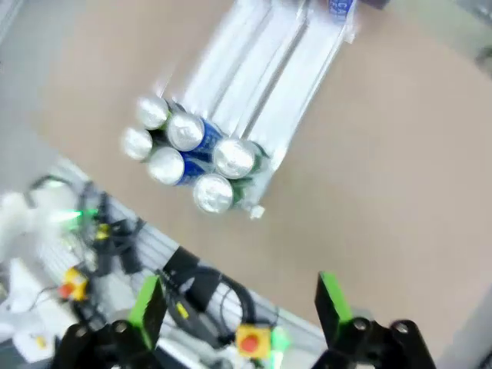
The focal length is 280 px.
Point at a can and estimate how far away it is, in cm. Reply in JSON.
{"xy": [171, 167], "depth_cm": 35.4}
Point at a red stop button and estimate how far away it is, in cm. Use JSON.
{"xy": [250, 344], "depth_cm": 54.2}
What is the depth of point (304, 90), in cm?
44.0
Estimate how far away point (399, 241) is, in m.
0.418
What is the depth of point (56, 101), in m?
0.595
